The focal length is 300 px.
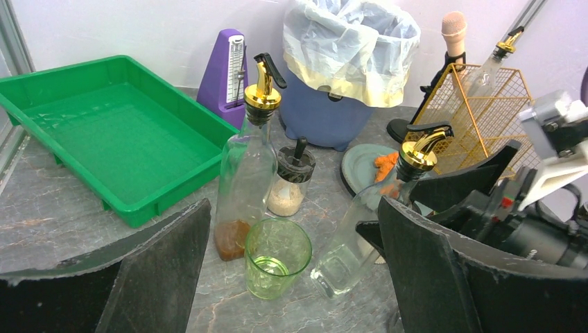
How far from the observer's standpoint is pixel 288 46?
0.543 m

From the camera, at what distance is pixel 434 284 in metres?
0.089

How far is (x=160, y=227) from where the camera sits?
0.103m

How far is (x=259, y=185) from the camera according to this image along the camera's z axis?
336 mm

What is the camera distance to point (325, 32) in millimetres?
481

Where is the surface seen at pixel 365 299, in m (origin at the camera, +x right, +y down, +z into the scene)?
(0.100, 0.197, 0.443)

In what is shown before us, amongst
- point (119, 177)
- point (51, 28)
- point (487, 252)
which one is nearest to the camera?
point (487, 252)

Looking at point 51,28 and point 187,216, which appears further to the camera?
point 51,28

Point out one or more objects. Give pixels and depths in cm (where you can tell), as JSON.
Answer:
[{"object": "green glass", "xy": [277, 257]}, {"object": "shaker", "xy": [289, 184], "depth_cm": 46.3}]

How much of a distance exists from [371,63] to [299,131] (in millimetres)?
220

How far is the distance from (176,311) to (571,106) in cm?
23.7

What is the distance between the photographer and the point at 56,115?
1.794 feet

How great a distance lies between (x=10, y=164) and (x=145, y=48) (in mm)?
337

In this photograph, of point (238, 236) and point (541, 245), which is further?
point (238, 236)

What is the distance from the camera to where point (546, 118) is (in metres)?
0.184

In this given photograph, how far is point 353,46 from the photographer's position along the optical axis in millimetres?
470

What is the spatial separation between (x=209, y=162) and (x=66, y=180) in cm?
22.2

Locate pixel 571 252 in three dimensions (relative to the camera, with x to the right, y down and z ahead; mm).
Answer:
(185, 58, 202)
